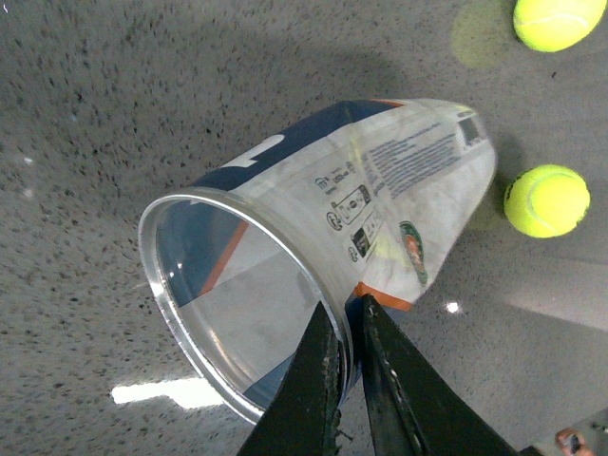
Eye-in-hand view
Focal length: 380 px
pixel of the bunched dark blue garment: Not in this picture.
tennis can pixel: <332, 218>
